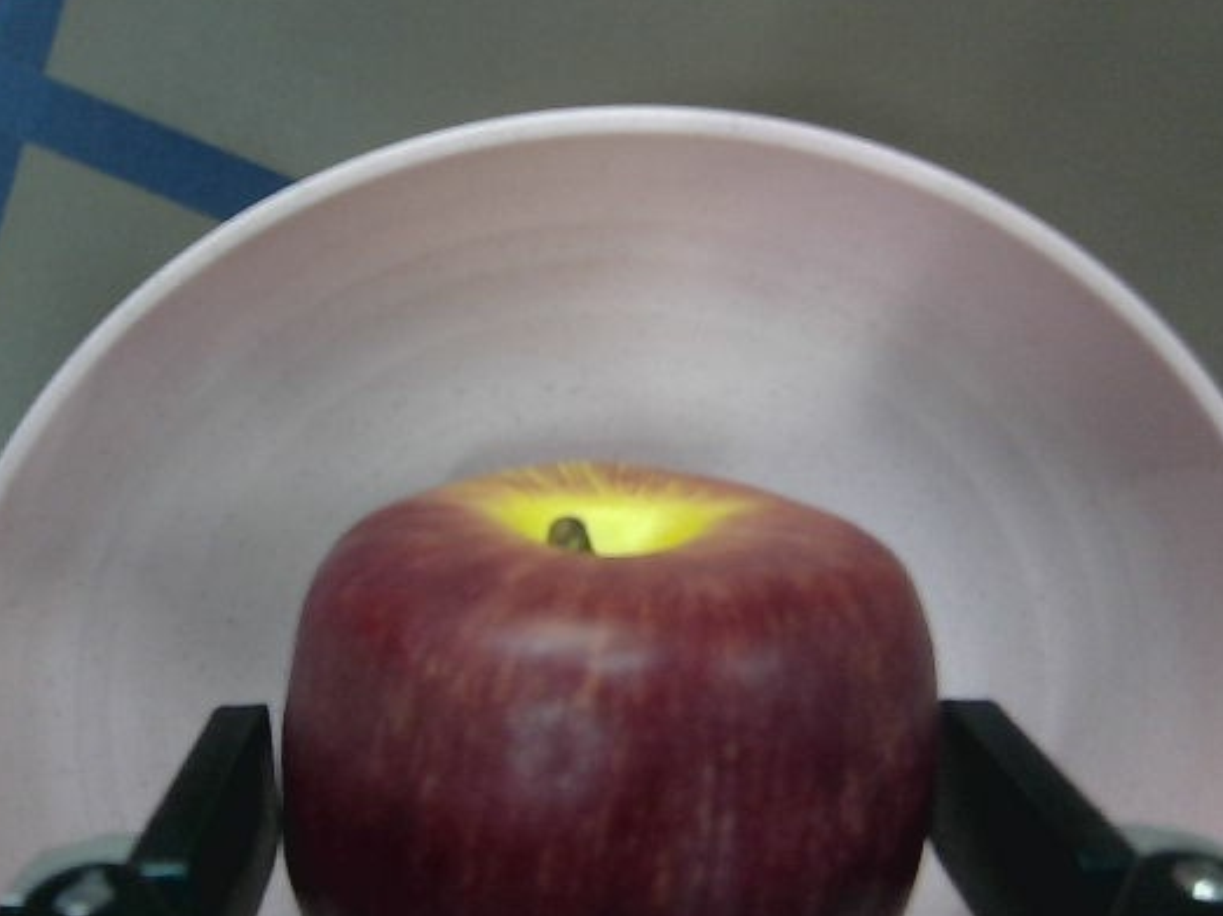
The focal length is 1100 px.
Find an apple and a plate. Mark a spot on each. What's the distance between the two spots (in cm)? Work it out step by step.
Apple: pixel (612, 713), depth ≈ 10.2 cm
Plate: pixel (786, 308), depth ≈ 15.5 cm
Offset in the image plane ≈ 5.4 cm
Depth offset = 15.5 - 10.2 = 5.3 cm
Total distance = sqrt(offset in the image plane^2 + depth offset^2) = sqrt(5.4^2 + 5.3^2) = 7.6 cm
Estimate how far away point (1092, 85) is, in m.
0.160
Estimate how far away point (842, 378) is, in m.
0.161
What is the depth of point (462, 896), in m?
0.105
